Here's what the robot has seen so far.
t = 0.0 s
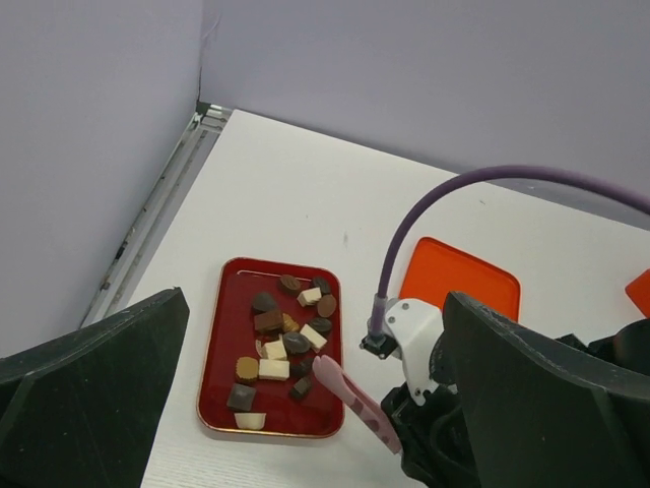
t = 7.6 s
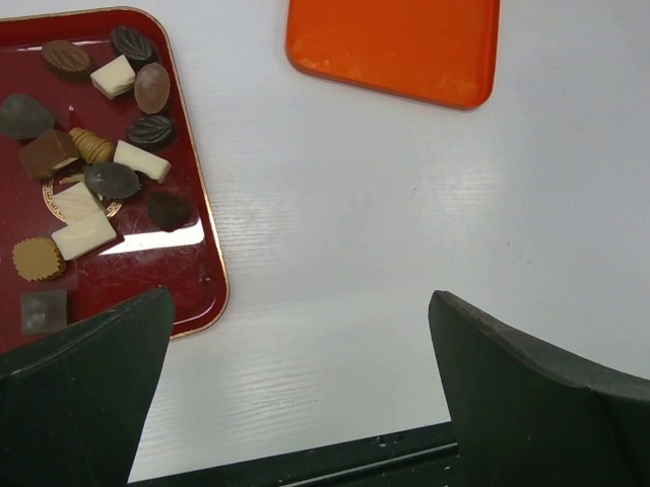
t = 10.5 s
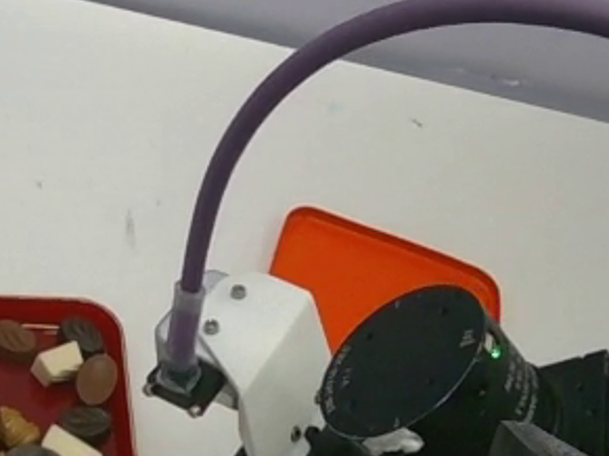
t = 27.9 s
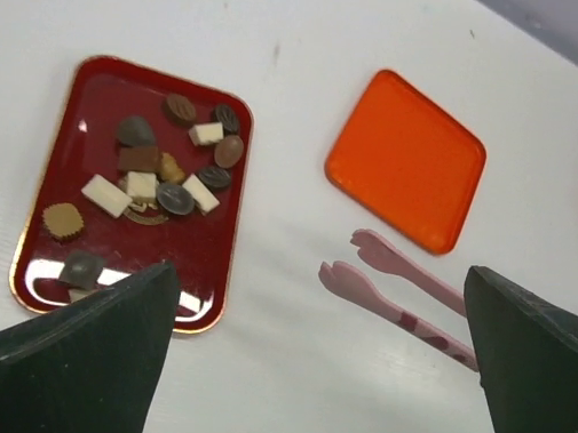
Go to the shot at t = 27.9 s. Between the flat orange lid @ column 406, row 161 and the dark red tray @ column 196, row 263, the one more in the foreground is the dark red tray.
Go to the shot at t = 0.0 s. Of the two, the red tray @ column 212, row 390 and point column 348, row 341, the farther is point column 348, row 341.
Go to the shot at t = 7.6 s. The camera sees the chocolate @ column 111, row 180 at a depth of 30 cm.
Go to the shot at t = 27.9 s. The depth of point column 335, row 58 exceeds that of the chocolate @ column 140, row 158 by 15 cm.
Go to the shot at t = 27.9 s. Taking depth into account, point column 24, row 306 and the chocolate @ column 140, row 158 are 15 cm apart.
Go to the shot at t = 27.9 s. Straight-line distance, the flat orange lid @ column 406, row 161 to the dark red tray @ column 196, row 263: 28 cm.
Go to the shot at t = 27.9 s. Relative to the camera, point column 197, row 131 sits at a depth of 48 cm.
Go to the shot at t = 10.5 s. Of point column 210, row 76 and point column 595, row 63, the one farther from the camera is point column 595, row 63.
